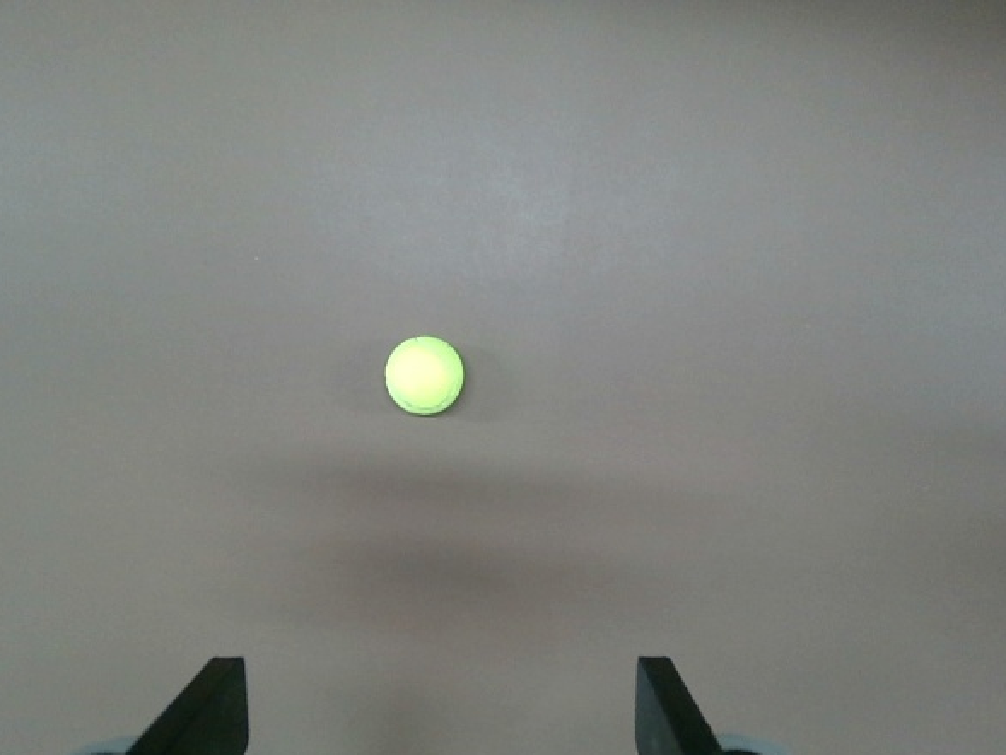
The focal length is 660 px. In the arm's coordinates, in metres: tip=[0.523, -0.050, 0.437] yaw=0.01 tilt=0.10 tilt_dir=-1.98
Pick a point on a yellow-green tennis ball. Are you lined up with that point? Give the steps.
Yellow-green tennis ball: at (424, 371)
Where the gripper would land: (493, 399)
Gap right in the image ≈ -0.056 m
Gap up in the image ≈ 0.031 m
Image right, in the arm's axes = (cos(yaw), sin(yaw)) = (cos(0.01), sin(0.01)) = (1.000, 0.010)
Image up, in the arm's axes = (-sin(yaw), cos(yaw)) = (-0.010, 1.000)
Move = gap right × image right + gap up × image up = -0.056 × (1.000, 0.010) + 0.031 × (-0.010, 1.000) = (-0.056, 0.030) m
Goal = tip + move = (0.523, -0.050) + (-0.056, 0.030) = (0.467, -0.020) m
Distance to move = √((-0.056)² + 0.030²) = 0.064 m
Lined up (within 0.02 m)? 0.064 ≥ 0.02, so no
